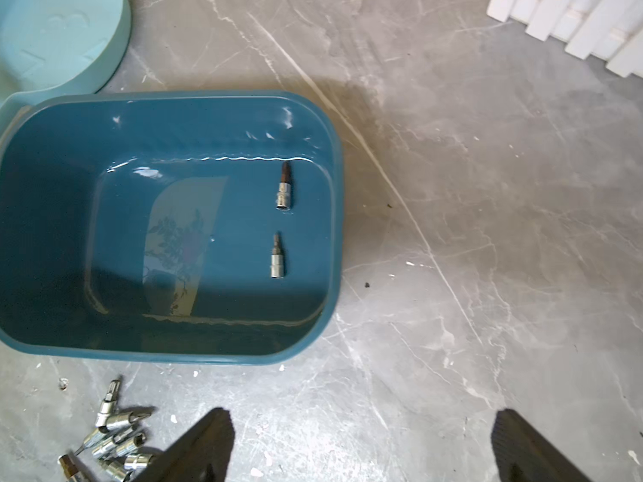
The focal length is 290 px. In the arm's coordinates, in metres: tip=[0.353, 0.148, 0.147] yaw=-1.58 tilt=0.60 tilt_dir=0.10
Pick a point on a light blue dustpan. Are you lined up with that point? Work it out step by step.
Light blue dustpan: pixel (41, 50)
Going straight down, the gripper lands at: (371, 350)
Offset right in the picture ≈ -0.323 m
Offset up in the picture ≈ 0.262 m
Picture right, in the arm's axes = (cos(yaw), sin(yaw)) = (cos(-1.58), sin(-1.58)) = (-0.009, -1.000)
Picture up, in the arm's axes = (-sin(yaw), cos(yaw)) = (1.000, -0.009)
Move = offset right * picture right + offset up * picture up = -0.323 * (-0.009, -1.000) + 0.262 * (1.000, -0.009) = (0.265, 0.321) m
New position = tip + move = (0.353, 0.148) + (0.265, 0.321) = (0.618, 0.469) m
Length of the move = sqrt(0.265^2 + 0.321^2) = 0.416 m
Lined up (within 0.02 m)? 0.416 >= 0.02, so no
